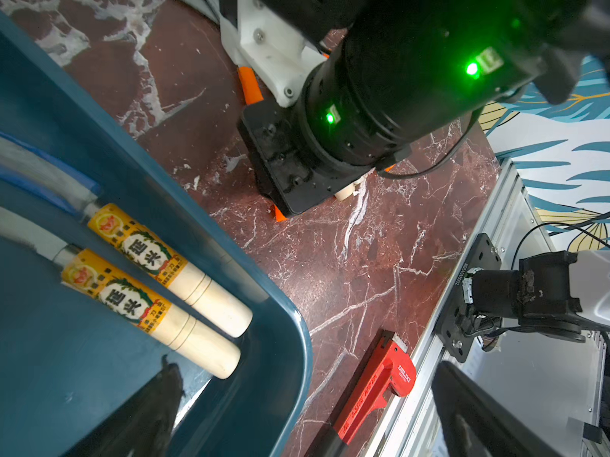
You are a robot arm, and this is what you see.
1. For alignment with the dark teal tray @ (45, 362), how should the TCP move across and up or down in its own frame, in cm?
left: 16.2 cm and down: 5.3 cm
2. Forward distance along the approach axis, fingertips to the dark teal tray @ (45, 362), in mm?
43 mm
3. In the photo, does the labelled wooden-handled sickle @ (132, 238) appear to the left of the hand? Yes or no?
yes
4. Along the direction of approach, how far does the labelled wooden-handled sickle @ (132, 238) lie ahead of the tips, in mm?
88 mm
